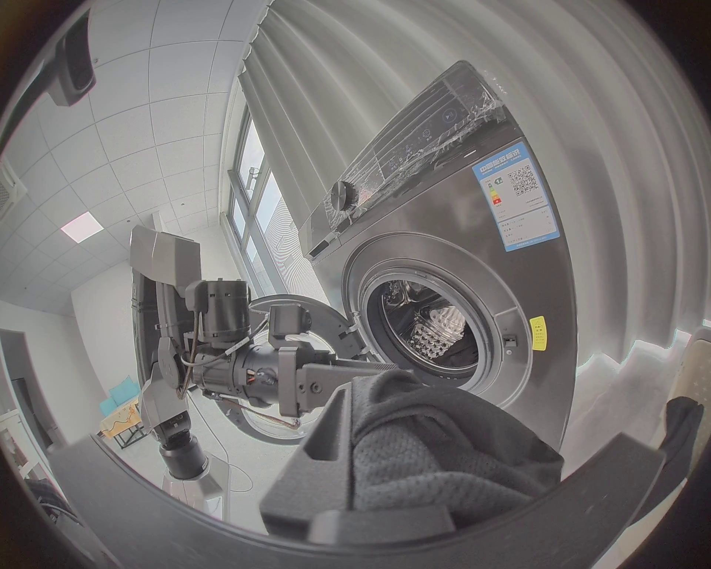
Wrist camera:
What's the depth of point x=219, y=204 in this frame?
It's about 121.7 inches away.
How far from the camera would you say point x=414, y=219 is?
The depth is 10.9 inches.
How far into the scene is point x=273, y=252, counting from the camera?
The camera is 103.6 inches from point x=273, y=252.
